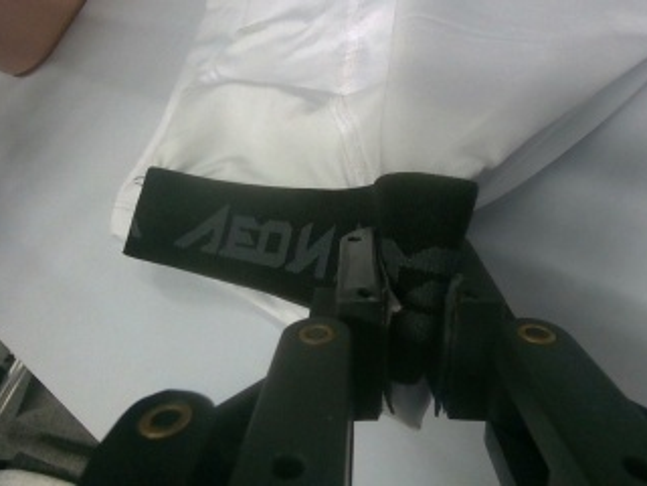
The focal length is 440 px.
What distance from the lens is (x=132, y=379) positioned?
0.610 feet

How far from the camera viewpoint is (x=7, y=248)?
0.848 ft

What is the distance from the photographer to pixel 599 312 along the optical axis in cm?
11.4

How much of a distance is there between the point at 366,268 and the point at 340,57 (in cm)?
12.2

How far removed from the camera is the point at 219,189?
0.167m

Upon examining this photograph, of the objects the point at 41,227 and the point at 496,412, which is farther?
the point at 41,227

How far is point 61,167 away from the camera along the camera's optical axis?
25.8 centimetres

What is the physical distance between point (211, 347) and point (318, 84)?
0.114 m

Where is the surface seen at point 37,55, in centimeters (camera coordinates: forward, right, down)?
(30.0, -18.6, -12.2)

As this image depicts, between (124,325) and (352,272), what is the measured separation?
147 mm

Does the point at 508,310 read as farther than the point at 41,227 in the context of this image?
No

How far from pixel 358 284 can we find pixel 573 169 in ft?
0.289

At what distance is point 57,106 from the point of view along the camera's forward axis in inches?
11.07

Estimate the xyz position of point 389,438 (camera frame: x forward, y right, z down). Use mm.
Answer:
(131, 20, 59)

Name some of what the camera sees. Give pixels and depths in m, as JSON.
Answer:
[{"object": "black waistband", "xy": [241, 237], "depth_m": 0.155}]

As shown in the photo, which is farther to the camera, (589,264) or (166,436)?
(589,264)

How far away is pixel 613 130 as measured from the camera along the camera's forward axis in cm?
12.1

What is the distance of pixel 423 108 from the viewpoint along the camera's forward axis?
13.9 centimetres
